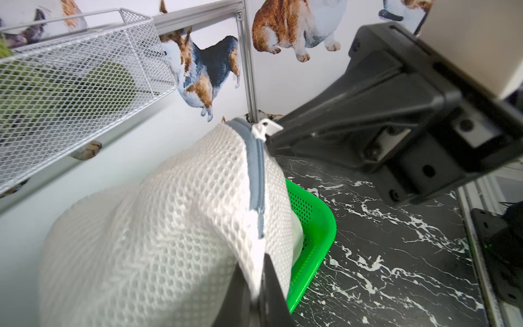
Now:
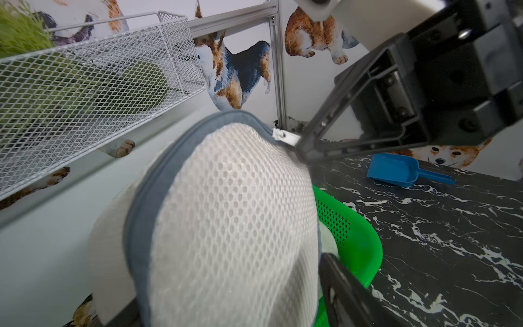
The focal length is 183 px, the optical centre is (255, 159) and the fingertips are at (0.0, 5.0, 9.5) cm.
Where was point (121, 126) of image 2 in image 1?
[90, 130]
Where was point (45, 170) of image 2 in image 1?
[12, 180]
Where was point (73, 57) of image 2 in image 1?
[34, 65]
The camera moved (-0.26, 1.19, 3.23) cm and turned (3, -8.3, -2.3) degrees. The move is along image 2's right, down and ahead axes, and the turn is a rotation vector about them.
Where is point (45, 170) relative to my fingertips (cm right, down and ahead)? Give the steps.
In image 1: (12, 180)
Lens distortion: small
Corrected for the turn = (12, 180) rotated by (-3, 8.3, 2.3) degrees = (72, 178)
Parallax in x = 72 - 45 = 27 px
Pixels from centre = 72 - 255 = -183 px
Depth = (focal length · move right - pixels from centre · move ahead) / parallax = (183 · (-0.26) - (-183) · 3.23) / 27 = (-47.58 - (-591.09)) / 27 = 543.51 / 27 = 20.1 cm
Right of the camera ≈ -23.2 cm
Down from the camera ≈ 1.1 cm
Offset = (right, down, depth) - fingertips = (-23.2, 1.1, 20.1) - (0.0, 5.0, 9.5) = (-23.2, -3.9, 10.6) cm
If I closed now, would that point be between the fingertips? no
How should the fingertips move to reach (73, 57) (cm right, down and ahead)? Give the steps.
In image 1: (34, 65)
Lens distortion: small
Corrected for the turn = (34, 65) rotated by (-3, 8.3, 2.3) degrees = (97, 82)
Parallax in y = 82 - 57 = 25 px
Pixels from centre = 82 - 159 = -77 px
Depth = (focal length · move down - pixels from centre · move ahead) / parallax = (183 · 1.19 - (-77) · 3.23) / 25 = (217.77 - (-248.71)) / 25 = 466.48 / 25 = 18.7 cm
Right of the camera ≈ -18.7 cm
Down from the camera ≈ -9.8 cm
Offset = (right, down, depth) - fingertips = (-18.7, -9.8, 18.7) - (0.0, 5.0, 9.5) = (-18.7, -14.8, 9.2) cm
If I closed now, would that point be between the fingertips? no
